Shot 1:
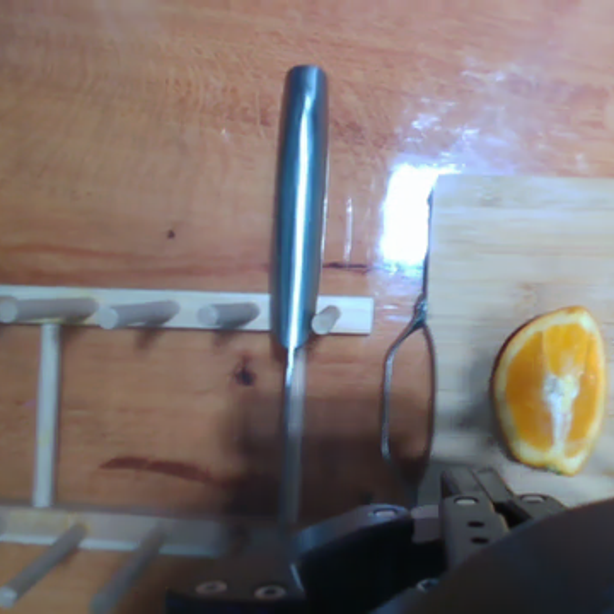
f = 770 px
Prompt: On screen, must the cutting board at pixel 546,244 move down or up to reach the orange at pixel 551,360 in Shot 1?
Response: down

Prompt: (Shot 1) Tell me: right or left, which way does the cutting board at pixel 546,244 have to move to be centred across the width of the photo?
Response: left

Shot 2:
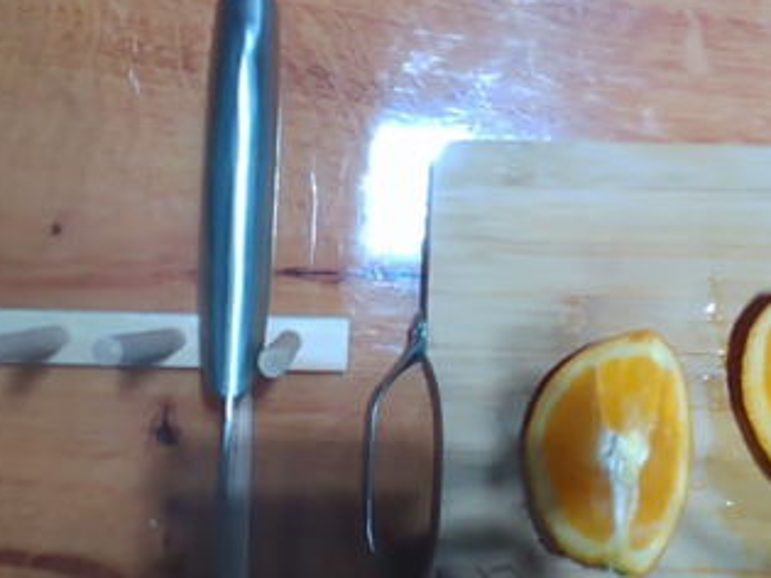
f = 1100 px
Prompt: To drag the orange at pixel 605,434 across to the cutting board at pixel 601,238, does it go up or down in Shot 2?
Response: up

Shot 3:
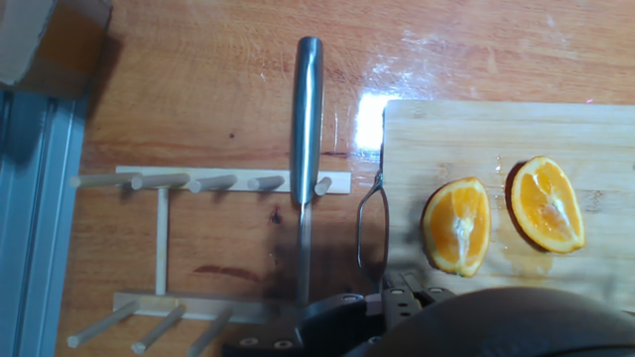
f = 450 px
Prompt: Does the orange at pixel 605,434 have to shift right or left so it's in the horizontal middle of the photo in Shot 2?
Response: left

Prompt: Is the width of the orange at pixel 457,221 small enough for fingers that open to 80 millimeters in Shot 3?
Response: yep

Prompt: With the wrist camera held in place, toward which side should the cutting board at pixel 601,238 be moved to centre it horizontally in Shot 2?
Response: left

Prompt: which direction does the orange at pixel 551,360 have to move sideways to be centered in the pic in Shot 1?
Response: left

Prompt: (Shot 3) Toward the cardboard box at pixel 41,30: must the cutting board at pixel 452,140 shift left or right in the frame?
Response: left

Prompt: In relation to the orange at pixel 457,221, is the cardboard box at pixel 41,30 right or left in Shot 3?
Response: left

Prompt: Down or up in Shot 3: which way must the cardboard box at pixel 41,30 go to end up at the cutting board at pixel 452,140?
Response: down

